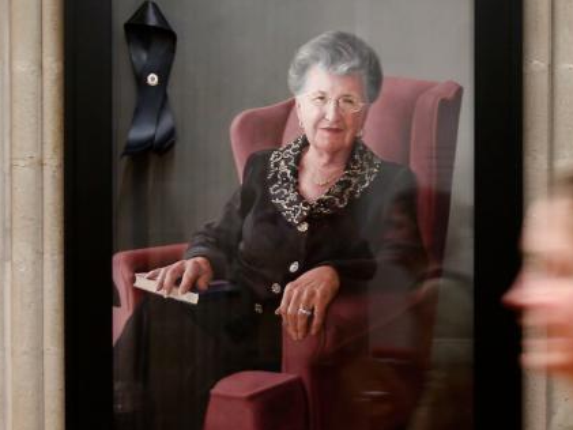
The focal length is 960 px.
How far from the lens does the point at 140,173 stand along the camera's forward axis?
225cm

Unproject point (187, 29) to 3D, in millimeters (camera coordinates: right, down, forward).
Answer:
(-228, -424, 2263)

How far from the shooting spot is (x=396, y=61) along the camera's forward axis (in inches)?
88.5

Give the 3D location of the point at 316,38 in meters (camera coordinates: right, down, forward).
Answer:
(0.07, -0.40, 2.26)

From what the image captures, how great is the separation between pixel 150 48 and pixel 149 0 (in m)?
0.11

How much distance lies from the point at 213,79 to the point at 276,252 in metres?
0.43

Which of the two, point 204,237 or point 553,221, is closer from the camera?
point 553,221

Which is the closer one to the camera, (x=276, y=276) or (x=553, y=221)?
(x=553, y=221)

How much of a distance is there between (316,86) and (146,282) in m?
0.60

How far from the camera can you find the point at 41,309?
2284 millimetres

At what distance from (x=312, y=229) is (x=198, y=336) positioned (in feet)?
1.20

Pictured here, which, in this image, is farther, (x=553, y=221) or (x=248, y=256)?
(x=248, y=256)

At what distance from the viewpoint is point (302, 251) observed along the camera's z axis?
222 centimetres

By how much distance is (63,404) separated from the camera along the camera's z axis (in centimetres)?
226

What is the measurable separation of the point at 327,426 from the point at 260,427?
0.16 metres

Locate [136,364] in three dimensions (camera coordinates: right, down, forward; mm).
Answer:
(-349, 347, 2222)

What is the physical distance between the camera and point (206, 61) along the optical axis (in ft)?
7.41

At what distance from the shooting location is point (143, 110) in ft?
7.38

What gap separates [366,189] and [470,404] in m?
0.55

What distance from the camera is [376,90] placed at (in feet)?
7.38

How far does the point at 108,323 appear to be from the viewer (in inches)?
87.4
